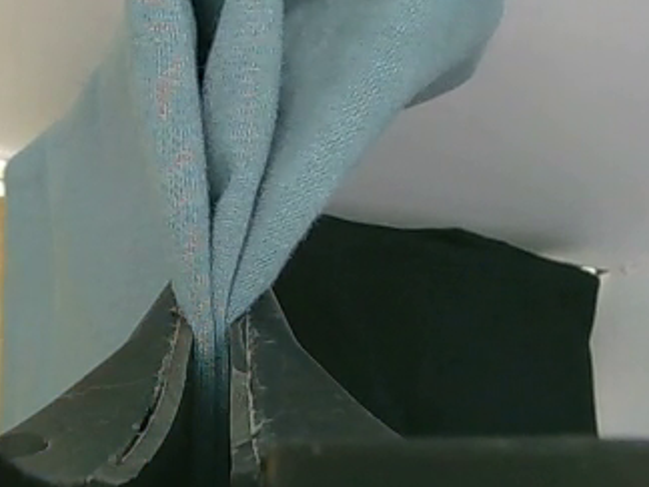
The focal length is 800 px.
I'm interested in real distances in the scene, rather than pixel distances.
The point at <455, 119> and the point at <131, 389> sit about 0.259 m from each other.
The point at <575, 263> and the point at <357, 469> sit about 0.474 m from each other.
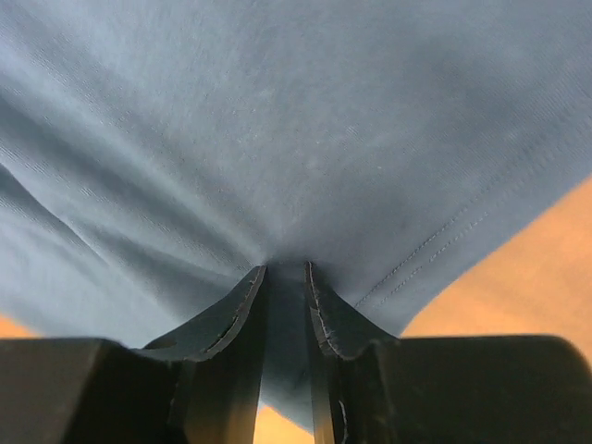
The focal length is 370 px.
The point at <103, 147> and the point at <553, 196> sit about 0.155 m from each other.
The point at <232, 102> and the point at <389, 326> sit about 0.108 m from each other.
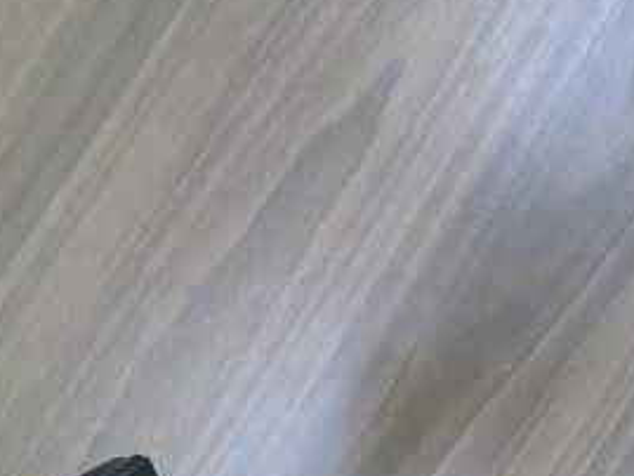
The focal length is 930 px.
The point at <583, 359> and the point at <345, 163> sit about 0.093 m from each other.
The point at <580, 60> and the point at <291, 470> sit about 0.151 m from each other.
